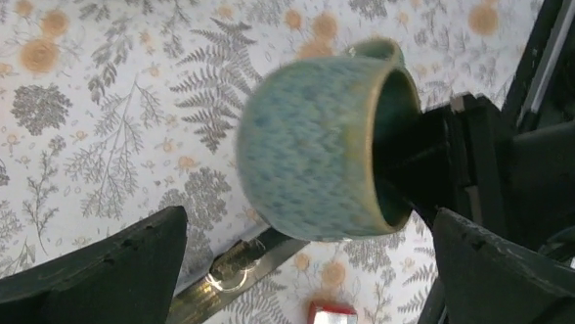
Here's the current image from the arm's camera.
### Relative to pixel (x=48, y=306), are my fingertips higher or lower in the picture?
Higher.

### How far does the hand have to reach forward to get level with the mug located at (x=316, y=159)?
2.0 inches.

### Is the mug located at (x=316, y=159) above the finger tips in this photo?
Yes.

